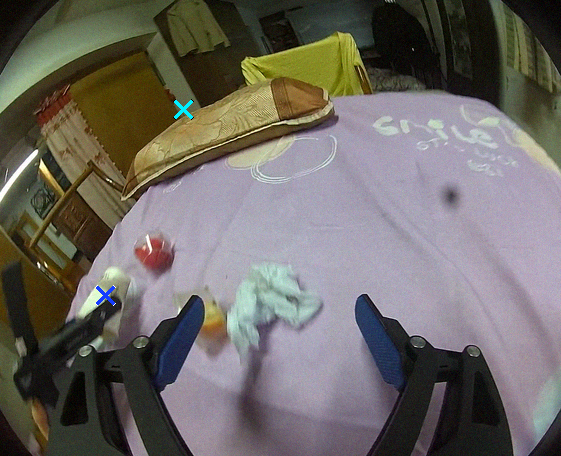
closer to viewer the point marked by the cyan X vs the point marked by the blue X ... the point marked by the blue X
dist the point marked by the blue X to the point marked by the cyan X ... 98 inches
